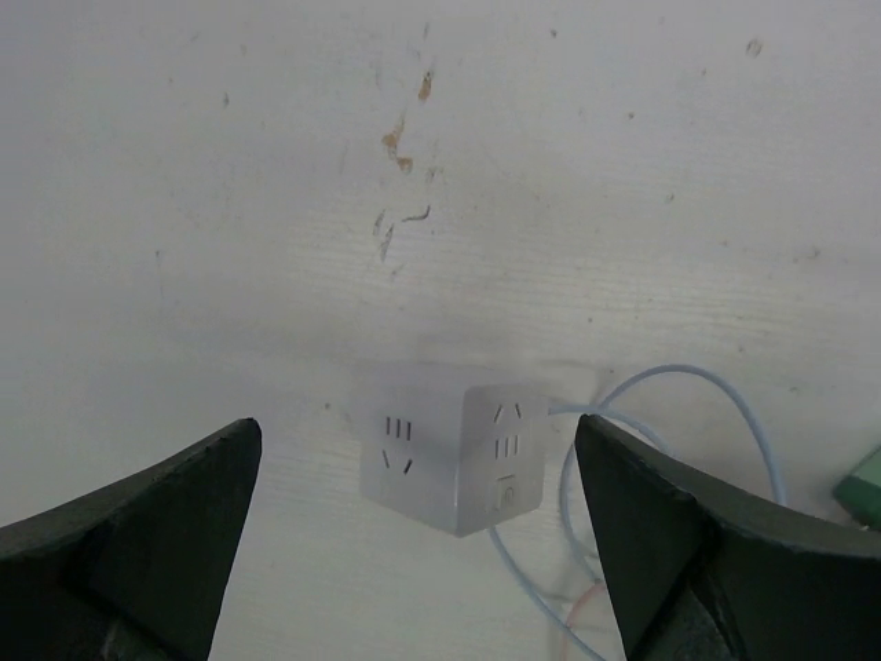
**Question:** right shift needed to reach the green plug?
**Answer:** Yes

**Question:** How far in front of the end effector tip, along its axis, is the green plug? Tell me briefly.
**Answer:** 2.9cm along the approach axis.

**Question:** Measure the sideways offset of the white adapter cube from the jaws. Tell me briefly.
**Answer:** About 0.9cm to the right.

